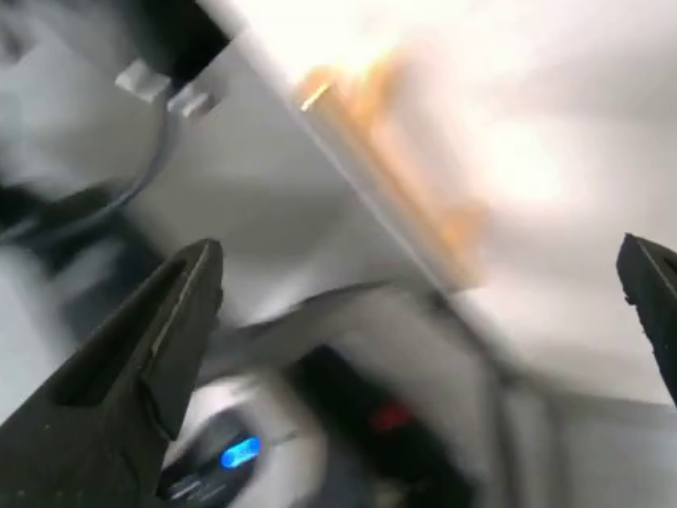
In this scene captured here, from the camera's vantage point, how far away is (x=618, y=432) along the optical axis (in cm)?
66.9

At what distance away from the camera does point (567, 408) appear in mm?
714

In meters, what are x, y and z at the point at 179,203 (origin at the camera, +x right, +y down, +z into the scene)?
(-0.255, -0.082, 0.872)

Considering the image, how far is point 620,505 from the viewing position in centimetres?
64.0

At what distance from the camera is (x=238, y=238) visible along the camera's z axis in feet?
3.001

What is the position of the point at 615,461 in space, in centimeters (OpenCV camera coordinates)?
(36.9, 27.6, 66.0)

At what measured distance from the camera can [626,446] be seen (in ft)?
2.158

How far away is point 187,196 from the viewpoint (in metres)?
0.881

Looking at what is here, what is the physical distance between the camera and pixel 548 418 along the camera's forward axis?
719 mm

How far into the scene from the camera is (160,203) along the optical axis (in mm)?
860

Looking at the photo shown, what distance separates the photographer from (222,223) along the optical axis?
35.35 inches
